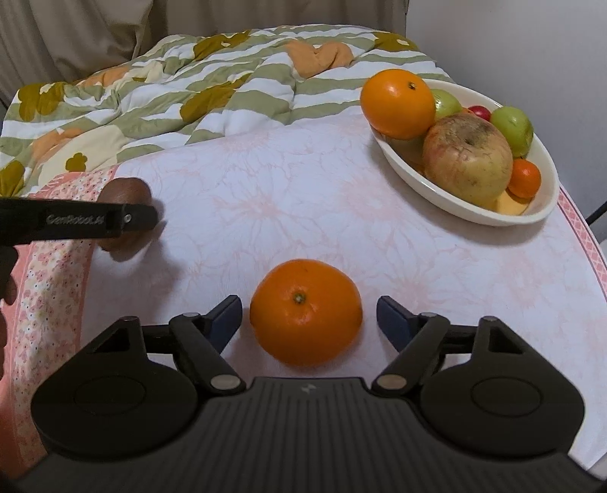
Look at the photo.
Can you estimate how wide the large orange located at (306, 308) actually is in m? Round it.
0.05 m
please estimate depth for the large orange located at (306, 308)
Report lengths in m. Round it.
0.13 m
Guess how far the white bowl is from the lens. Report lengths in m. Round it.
0.18 m
